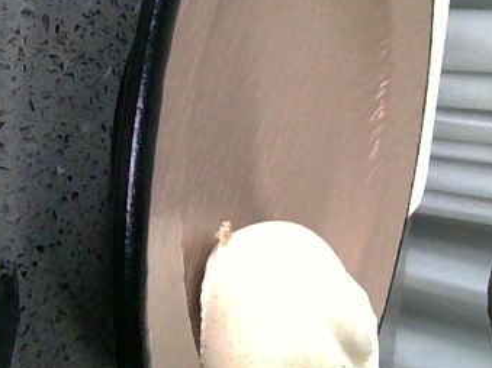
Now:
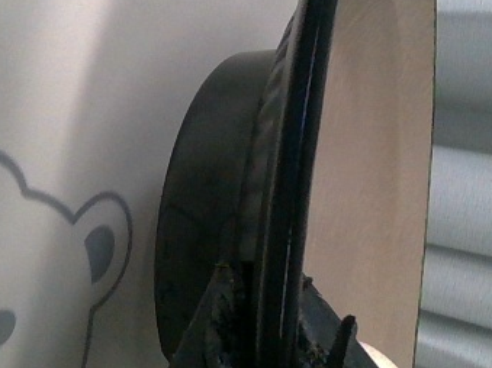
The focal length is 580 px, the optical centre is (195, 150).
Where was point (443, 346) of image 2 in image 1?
out of view
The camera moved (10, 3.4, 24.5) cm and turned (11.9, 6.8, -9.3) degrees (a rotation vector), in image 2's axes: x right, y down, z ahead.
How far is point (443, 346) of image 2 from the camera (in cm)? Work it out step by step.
Same point in image 1: out of view, so can't triangulate
Depth by eye ≈ 31.8 cm
